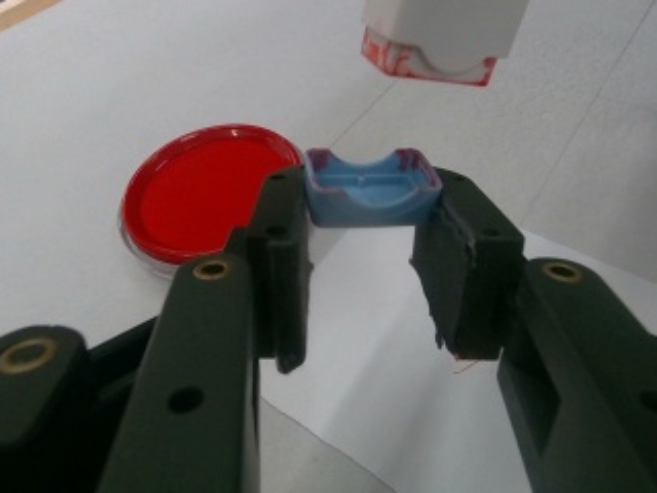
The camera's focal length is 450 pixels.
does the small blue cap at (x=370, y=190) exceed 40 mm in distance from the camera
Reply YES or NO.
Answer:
YES
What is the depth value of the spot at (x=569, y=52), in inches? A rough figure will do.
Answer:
The camera is 9 in from the spot at (x=569, y=52).
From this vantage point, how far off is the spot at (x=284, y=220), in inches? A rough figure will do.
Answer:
3 in from the camera.
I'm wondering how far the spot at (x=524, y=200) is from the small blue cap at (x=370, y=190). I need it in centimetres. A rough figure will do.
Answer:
Around 12 cm, point to point.
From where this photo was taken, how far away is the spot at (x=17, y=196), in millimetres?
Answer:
Around 217 mm.
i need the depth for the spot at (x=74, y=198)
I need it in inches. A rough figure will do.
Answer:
8 in.
